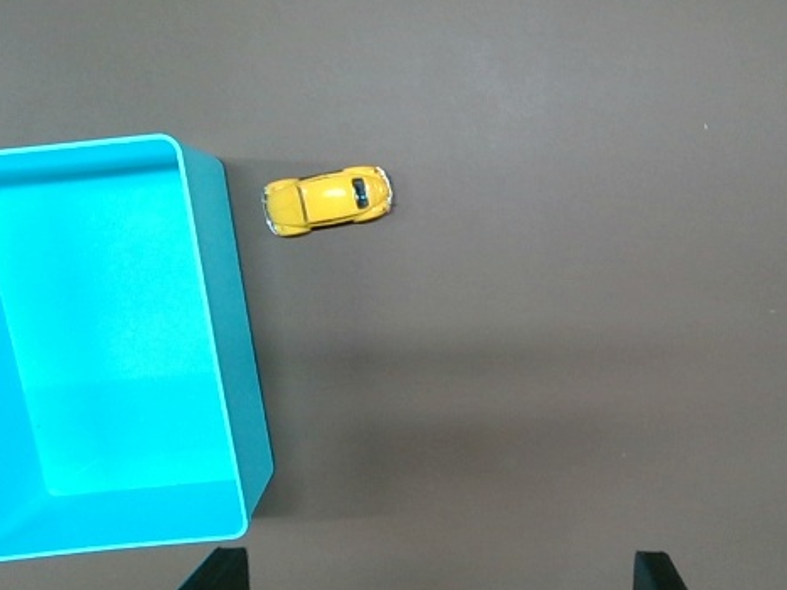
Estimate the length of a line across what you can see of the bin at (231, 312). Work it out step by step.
Physical size ≈ 32.9 cm
Opposite edges: (75, 141), (113, 549)
Size in pixels = √((113 - 75)² + (549 - 141)²) = 410 px
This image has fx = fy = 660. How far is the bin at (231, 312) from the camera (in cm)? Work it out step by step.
Distance from the camera = focal length × physical size / size in pixels = 660 × 32.9 / 410 = 53.0 cm
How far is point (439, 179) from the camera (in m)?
0.58
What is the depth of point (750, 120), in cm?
56.8
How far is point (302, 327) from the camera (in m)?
0.60
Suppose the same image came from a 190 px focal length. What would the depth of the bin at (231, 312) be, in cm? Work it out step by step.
Distance from the camera = focal length × physical size / size in pixels = 190 × 32.9 / 410 = 15.2 cm
